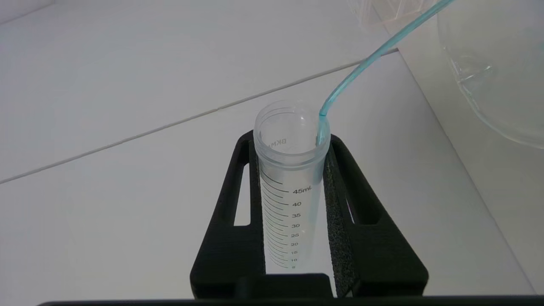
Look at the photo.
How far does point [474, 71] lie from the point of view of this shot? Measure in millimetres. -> About 270 millimeters.
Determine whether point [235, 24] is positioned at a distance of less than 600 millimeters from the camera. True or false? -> True.
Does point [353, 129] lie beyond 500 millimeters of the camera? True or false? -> False.
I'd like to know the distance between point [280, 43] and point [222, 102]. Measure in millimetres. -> About 134 millimeters.
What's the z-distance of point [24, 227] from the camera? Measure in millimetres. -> About 436 millimeters.
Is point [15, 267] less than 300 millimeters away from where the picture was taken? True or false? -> False.
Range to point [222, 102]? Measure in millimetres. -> About 429 millimeters.
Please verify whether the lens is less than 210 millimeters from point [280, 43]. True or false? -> False.
